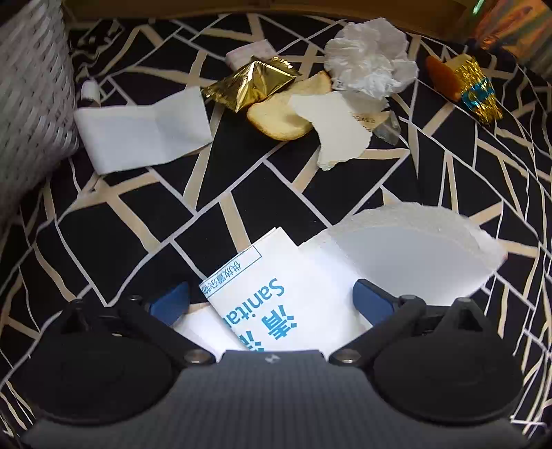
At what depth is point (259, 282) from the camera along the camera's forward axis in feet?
0.428

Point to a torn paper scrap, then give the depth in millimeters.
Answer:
[334,127], 164 millimeters

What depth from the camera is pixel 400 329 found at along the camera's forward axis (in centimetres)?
6.7

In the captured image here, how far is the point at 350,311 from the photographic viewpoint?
0.127 metres

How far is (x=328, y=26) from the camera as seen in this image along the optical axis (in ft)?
0.651

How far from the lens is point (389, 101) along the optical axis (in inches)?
7.10

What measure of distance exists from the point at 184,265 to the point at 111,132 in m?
0.115

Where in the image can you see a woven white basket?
(30,97)

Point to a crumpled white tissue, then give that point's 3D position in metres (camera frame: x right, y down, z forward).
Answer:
(372, 62), at (0.076, -0.124, 0.161)

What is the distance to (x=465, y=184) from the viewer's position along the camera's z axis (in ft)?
0.546

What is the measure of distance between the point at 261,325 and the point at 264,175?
0.092 m

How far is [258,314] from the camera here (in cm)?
12.6

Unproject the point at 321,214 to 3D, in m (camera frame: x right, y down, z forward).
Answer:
(0.029, -0.005, 0.159)

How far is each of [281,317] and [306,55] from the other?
207 mm

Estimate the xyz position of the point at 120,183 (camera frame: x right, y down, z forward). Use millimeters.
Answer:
(-109, -28, 159)

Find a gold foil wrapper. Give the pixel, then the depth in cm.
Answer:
(254, 83), 16.4 cm

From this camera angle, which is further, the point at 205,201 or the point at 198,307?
the point at 205,201

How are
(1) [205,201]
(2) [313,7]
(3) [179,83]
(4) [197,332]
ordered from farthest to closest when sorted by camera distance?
(2) [313,7]
(3) [179,83]
(1) [205,201]
(4) [197,332]

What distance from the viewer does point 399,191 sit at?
164 millimetres

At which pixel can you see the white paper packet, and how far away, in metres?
[276, 294], 0.129 metres

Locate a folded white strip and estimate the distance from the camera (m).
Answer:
[141, 132], 0.166 m

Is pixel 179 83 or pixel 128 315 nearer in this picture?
pixel 128 315

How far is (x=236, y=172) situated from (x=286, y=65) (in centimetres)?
9.6
